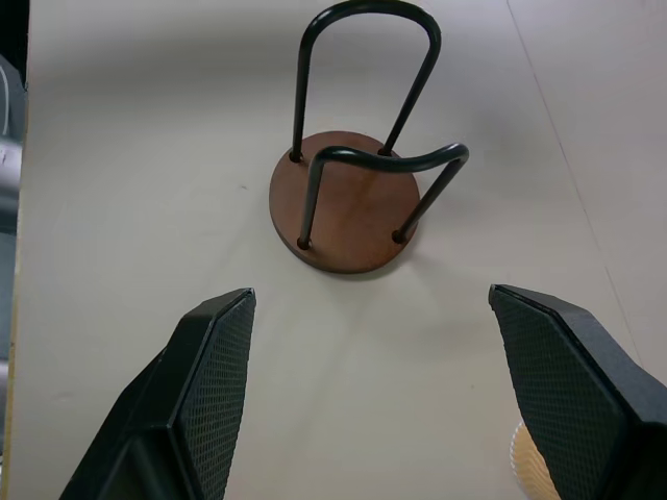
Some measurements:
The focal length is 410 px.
| sensor-to-spot at pixel x=229, y=198 distance | 11 inches. |
| more distant: the spot at pixel x=641, y=302 or the spot at pixel x=67, y=229 | The spot at pixel x=641, y=302. |
| the spot at pixel x=32, y=392 or the spot at pixel x=578, y=245 nearer camera | The spot at pixel x=32, y=392. |
| spatial distance the spot at pixel x=641, y=302 to the spot at pixel x=67, y=229 | 16 inches. |
| farther from camera (the spot at pixel x=272, y=211 vs the spot at pixel x=548, y=391) | The spot at pixel x=272, y=211. |
